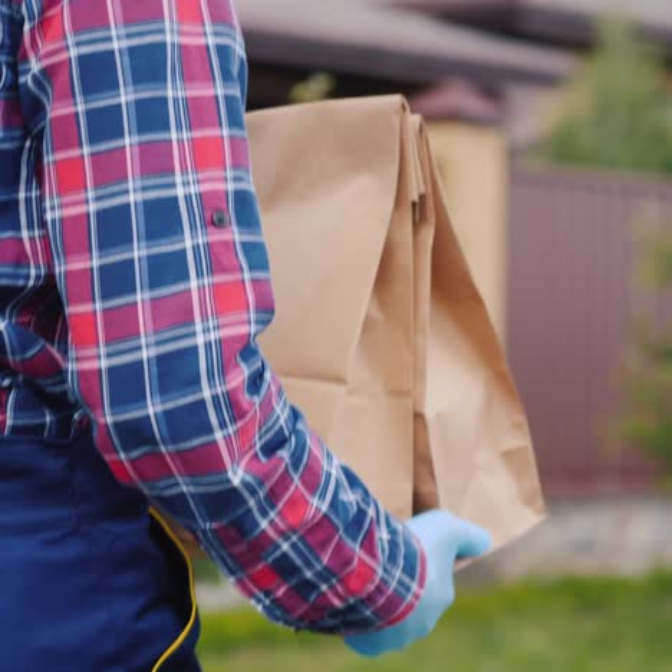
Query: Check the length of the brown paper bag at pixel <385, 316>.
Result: 1.1 feet end to end.
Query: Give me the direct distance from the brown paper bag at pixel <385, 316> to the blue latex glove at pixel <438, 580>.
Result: Looks like 0.6 feet.
